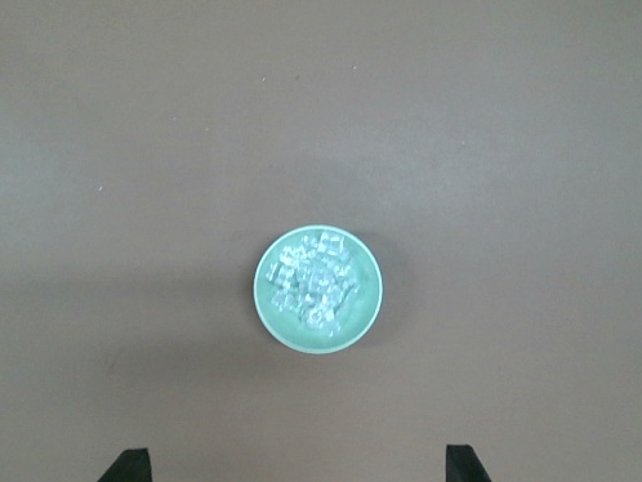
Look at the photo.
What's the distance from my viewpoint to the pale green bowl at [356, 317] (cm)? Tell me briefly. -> The camera is 54.9 centimeters from the pale green bowl.
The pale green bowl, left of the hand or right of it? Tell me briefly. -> Right, as far as I can tell.
